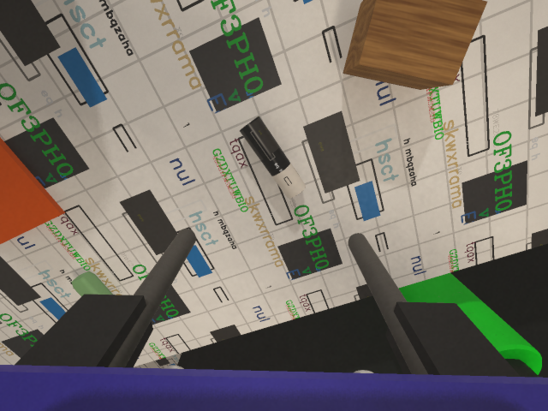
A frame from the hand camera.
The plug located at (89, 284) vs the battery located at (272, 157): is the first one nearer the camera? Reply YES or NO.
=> NO.
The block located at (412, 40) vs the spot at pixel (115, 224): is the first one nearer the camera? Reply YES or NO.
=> YES.
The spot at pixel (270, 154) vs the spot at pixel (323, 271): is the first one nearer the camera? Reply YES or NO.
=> YES.
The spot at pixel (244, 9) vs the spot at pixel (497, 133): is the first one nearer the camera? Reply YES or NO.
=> YES.
